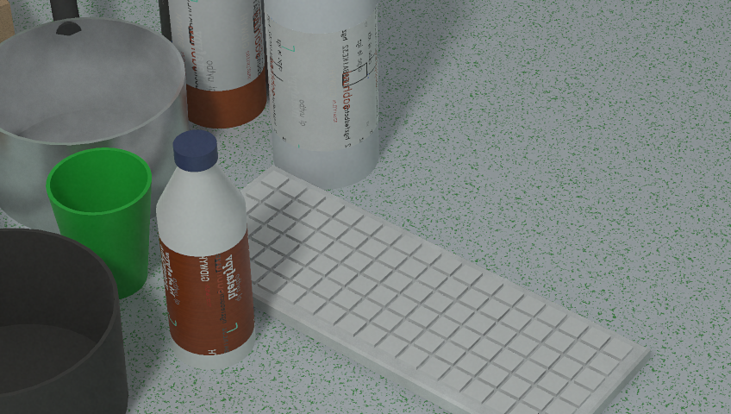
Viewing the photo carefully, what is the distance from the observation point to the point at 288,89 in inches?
57.95

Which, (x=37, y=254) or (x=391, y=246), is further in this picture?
(x=391, y=246)

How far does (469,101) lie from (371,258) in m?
0.233

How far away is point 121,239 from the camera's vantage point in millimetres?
1385

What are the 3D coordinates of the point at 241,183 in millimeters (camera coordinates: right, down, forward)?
(-101, -19, 1535)

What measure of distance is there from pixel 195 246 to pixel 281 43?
0.729 ft

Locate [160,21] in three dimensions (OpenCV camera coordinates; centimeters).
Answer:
(-18.0, -16.3, 164.7)

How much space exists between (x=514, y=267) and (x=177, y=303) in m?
0.275

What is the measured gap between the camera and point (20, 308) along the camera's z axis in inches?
55.00

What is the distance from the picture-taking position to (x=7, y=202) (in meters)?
1.496

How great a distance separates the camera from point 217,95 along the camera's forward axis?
156.8 cm

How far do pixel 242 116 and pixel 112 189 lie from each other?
0.618ft

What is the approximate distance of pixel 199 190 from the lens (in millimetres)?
1281

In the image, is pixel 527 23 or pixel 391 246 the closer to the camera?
pixel 391 246

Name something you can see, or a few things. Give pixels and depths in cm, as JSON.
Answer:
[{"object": "bottle", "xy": [205, 258], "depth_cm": 130.2}, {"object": "cup", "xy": [102, 191], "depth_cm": 143.7}]

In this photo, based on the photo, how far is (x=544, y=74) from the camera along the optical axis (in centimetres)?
164.2

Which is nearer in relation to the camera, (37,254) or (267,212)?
(37,254)

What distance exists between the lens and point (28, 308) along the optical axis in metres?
1.397
